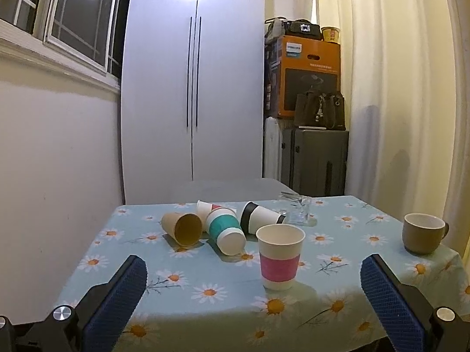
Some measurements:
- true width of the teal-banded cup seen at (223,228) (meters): 0.060
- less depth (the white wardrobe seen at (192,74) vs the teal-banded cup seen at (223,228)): teal-banded cup
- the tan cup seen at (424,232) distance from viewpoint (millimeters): 465
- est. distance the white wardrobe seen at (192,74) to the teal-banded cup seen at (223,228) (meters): 1.485
